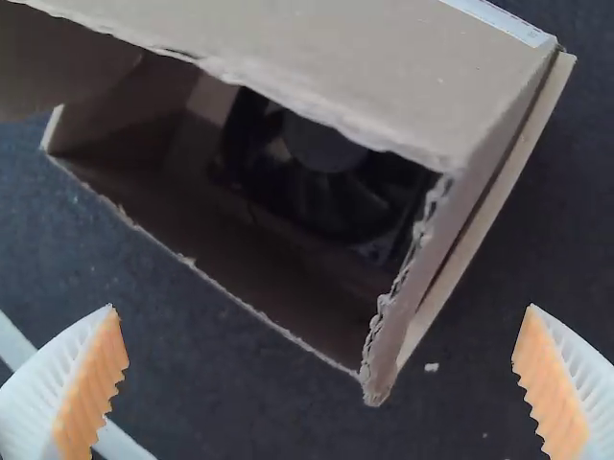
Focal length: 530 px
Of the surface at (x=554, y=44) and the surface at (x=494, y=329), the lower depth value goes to the surface at (x=554, y=44).
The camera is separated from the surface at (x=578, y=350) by eleven centimetres.
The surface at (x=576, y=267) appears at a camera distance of twenty-two centimetres.
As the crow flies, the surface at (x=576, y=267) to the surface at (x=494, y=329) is five centimetres.
